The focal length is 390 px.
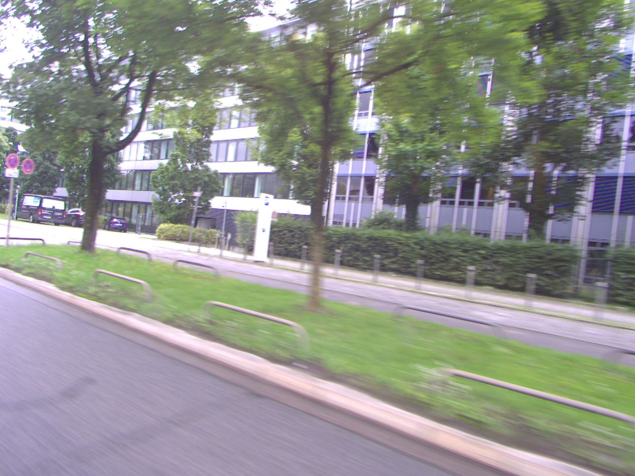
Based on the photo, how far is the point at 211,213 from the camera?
39229 mm

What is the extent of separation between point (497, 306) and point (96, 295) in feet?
30.2

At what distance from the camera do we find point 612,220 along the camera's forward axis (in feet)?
66.6

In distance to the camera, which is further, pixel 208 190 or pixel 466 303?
pixel 208 190

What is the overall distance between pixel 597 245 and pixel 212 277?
807 inches

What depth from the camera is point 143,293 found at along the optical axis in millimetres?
7433

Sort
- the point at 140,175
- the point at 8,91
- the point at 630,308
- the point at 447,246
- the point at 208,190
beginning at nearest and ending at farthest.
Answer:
1. the point at 8,91
2. the point at 630,308
3. the point at 447,246
4. the point at 208,190
5. the point at 140,175

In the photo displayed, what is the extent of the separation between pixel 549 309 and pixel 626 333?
2496 mm

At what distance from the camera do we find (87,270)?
9.38m

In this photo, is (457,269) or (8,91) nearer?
(8,91)

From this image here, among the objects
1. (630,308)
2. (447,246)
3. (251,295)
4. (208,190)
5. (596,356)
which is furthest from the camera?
(208,190)

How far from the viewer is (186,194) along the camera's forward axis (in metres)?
33.9

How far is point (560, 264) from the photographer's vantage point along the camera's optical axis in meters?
14.0

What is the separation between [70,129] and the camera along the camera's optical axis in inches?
420

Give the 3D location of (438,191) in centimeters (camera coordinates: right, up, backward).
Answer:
(658, 243, -2110)

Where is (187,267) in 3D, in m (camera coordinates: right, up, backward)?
(-4.17, -0.91, -12.74)

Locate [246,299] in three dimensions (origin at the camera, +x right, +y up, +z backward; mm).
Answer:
(-1433, -1200, -7907)

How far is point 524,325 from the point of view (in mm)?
7933

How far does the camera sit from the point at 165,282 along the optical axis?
9206 mm

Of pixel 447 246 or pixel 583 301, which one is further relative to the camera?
pixel 447 246

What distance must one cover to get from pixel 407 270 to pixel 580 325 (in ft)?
30.9

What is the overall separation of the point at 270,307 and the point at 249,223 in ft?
54.8

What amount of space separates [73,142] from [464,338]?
12.4 meters
